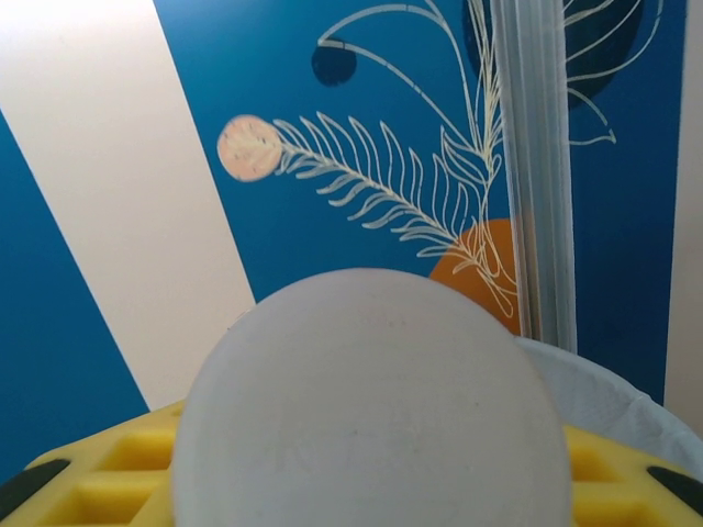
distance from camera to the spot at pixel (x=500, y=245):
42.1 cm
the spot at pixel (x=673, y=343) depth estimate:
30.9 cm
estimated depth of the spot at pixel (x=240, y=460):
5.0 cm
camera-to-spot at pixel (x=422, y=248) distance:
40.4 cm
